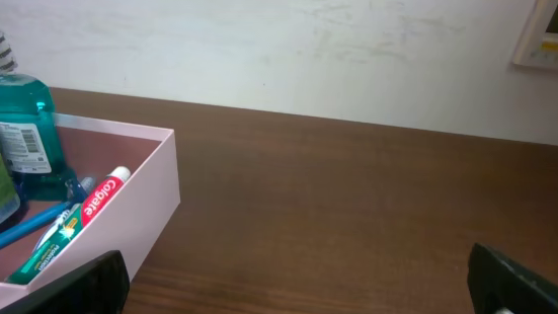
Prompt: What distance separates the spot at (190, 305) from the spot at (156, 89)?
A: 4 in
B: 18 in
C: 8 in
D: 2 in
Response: B: 18 in

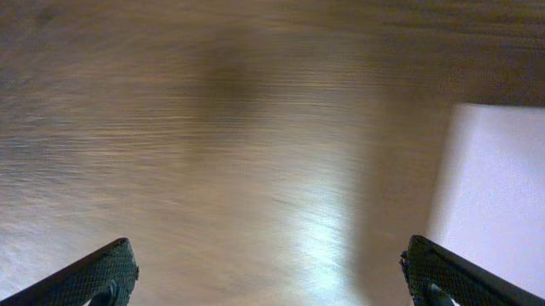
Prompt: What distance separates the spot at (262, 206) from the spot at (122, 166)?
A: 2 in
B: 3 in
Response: B: 3 in

